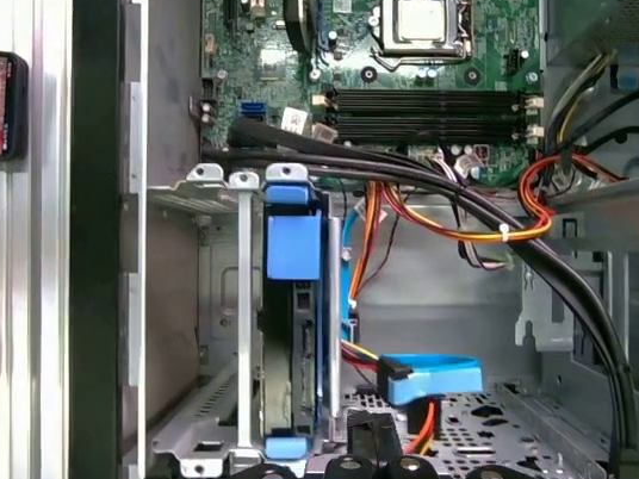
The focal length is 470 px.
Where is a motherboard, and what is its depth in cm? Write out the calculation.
Pixel: (399, 51)
Edges: (202, 69), (539, 69)
Size in the image = 539 − 202 = 337 px
Actual size ≈ 24.3 cm
Distance = focal length × actual size / size in the image = 470 × 24.3 / 337 = 33.9 cm
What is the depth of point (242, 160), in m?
0.28
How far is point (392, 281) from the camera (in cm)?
35.2
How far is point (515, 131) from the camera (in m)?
0.33
